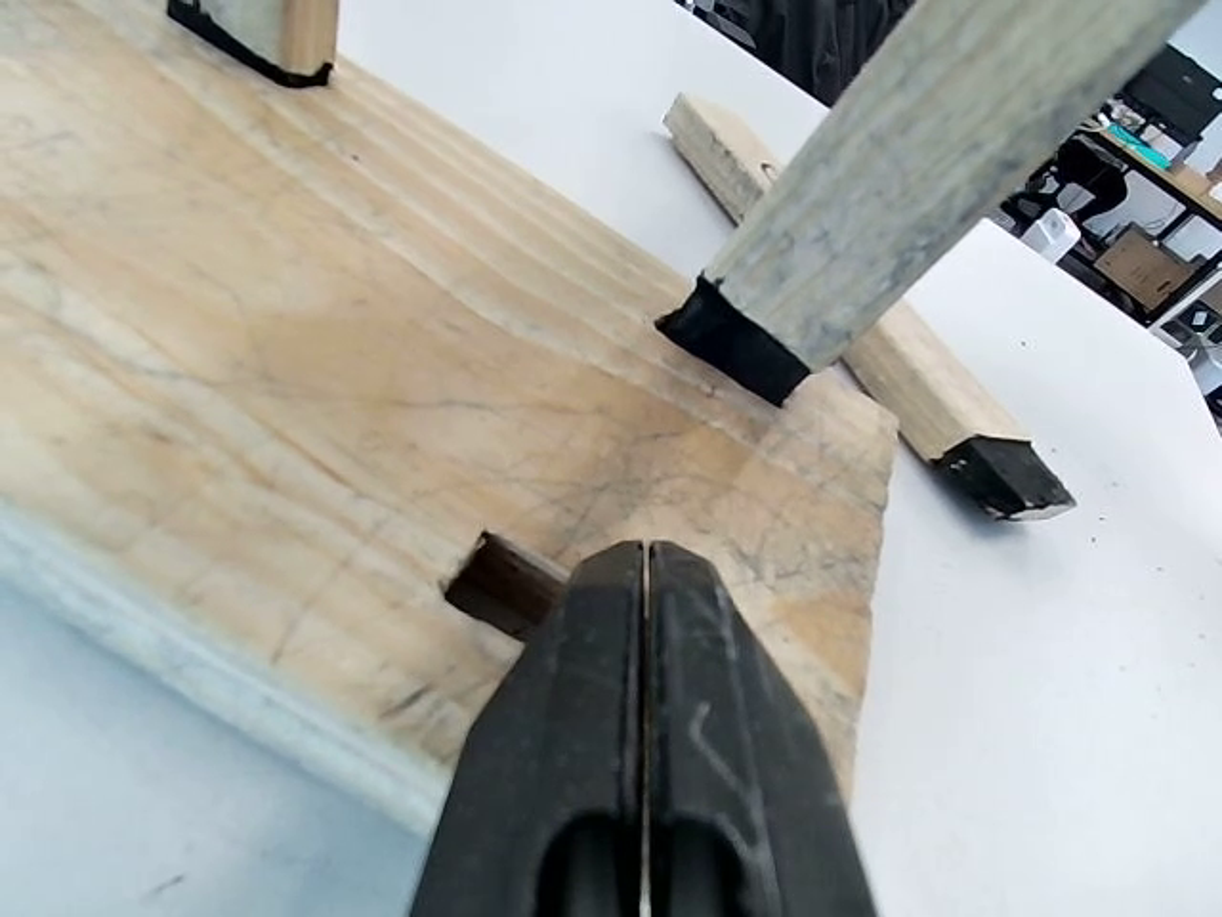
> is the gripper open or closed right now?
the gripper is closed, with its two fingers pressed together.
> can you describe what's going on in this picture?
a black gripper is held over a wooden board on a white table, with a couple of wooden pieces standing up from the board and another lying on the table beside it. the board has a dark rectangular slot near the gripper. there's a cluttered shelf in the background.
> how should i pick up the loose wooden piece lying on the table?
grip it across its narrow sides, near the middle
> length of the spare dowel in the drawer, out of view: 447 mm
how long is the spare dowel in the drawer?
447 mm
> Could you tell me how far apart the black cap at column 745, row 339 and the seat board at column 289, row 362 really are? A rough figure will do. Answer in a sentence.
It's about 4 inches.
